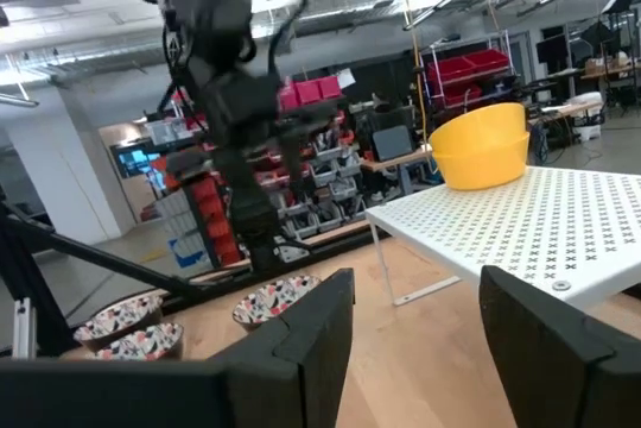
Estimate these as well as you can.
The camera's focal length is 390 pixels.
Across, is the yellow bowl bigger than 2 cm? Answer yes or no.
Yes
Compute the depth of the yellow bowl in camera coordinates. Measure in cm.
The yellow bowl has a depth from the camera of 42.9 cm.
What's the real length of the yellow bowl, longest dimension? Measure in cm.
Lengthwise, the yellow bowl comes in at around 10.8 cm.
